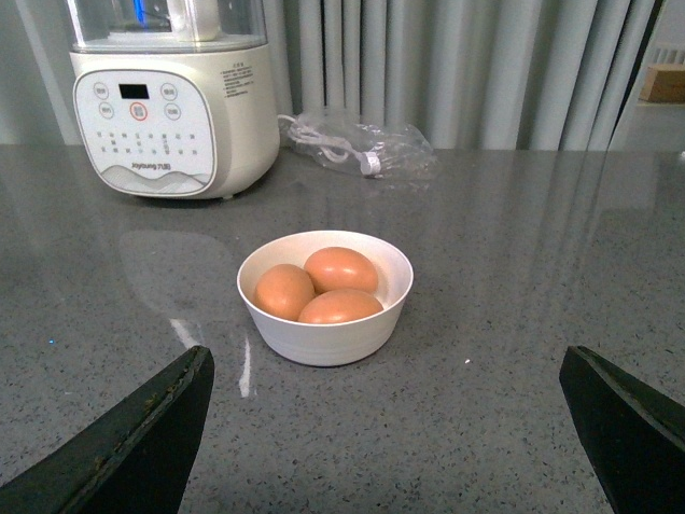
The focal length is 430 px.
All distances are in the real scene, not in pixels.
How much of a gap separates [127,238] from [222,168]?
0.12 meters

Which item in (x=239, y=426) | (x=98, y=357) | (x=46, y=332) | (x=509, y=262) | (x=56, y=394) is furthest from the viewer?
(x=509, y=262)

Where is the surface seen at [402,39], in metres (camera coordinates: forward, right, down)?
(0.632, 0.088, -0.321)

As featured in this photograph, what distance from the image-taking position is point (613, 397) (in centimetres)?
8.2

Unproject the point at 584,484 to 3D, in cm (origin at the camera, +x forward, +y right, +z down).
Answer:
(20.8, 12.0, 11.3)

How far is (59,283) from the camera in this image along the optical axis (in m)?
0.37

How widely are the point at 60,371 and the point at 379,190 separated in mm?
391

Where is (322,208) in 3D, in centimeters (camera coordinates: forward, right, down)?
(50.3, -2.3, -5.7)

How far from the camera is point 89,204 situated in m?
0.52

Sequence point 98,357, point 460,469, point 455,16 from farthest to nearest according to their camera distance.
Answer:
1. point 455,16
2. point 98,357
3. point 460,469

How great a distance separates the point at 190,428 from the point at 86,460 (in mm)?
26

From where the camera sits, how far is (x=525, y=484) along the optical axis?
0.684 ft

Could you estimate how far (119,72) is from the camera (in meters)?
0.42

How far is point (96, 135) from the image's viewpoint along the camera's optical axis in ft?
1.50

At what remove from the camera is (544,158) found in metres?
0.65

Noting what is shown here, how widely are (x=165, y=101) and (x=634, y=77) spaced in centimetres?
67.9

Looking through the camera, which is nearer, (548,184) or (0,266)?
(0,266)

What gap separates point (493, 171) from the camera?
1.989ft

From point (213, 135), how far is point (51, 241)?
0.653 ft

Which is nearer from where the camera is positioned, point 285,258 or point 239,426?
point 239,426

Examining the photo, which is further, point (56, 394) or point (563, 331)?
point (563, 331)

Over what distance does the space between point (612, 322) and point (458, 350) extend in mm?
125

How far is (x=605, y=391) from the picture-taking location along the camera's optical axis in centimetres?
8.4
